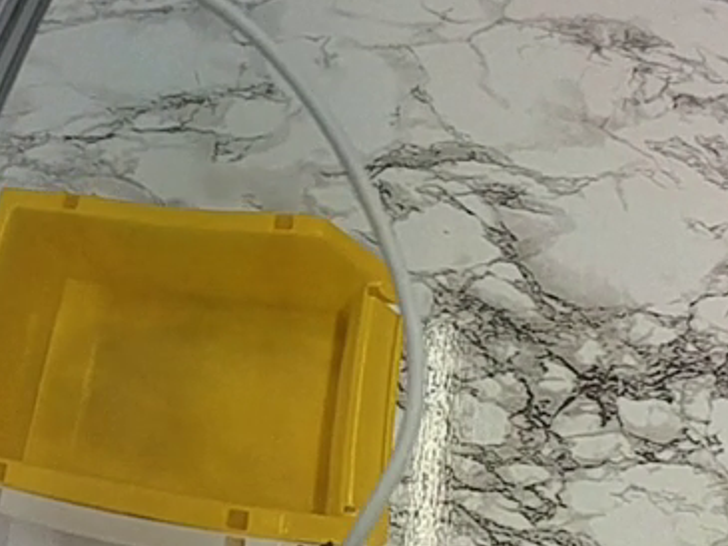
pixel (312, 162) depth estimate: 36.3 cm
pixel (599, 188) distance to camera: 37.6 cm
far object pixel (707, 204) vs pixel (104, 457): Pixel (707, 204)
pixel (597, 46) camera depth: 42.2 cm
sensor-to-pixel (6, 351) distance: 25.9 cm
